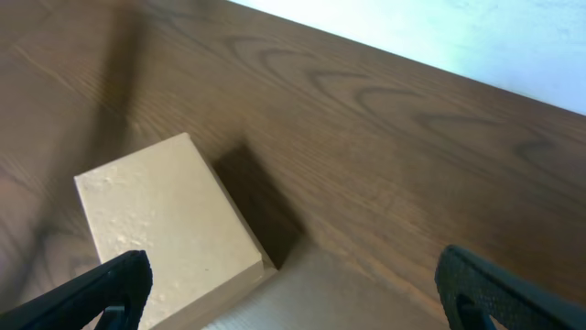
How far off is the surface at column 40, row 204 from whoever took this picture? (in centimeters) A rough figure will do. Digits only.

49

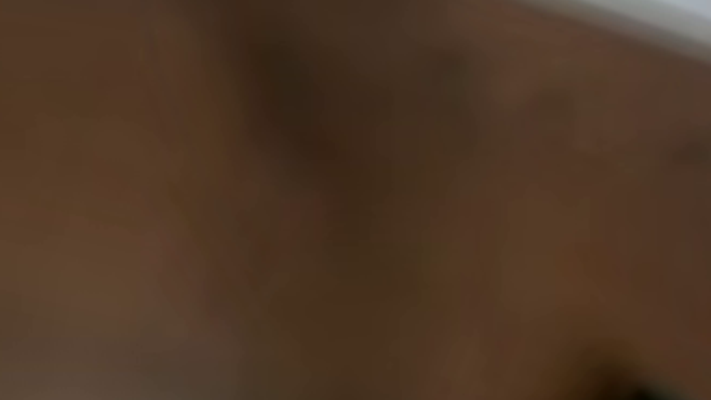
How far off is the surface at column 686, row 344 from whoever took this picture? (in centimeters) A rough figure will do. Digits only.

51

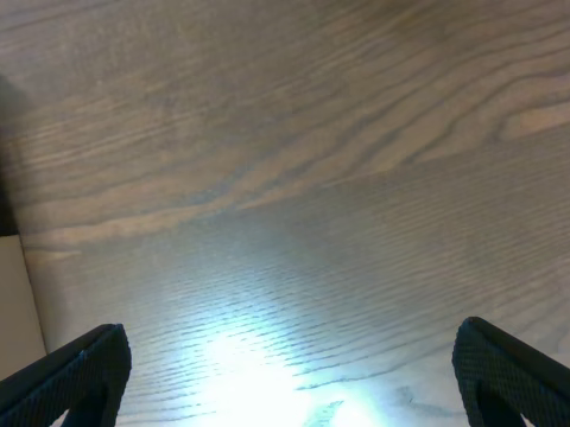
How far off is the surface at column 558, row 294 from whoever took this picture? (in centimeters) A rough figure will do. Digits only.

31

